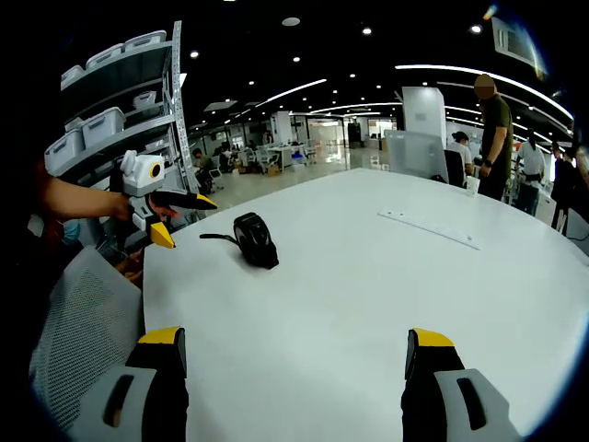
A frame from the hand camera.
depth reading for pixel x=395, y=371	5.9 inches.
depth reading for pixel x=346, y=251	13.9 inches.
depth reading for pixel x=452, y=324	6.9 inches.
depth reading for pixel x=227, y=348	7.9 inches.
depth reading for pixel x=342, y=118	191.0 inches.
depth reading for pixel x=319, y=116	195.7 inches.
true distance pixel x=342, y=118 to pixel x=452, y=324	234.8 inches.
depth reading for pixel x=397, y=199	21.8 inches.
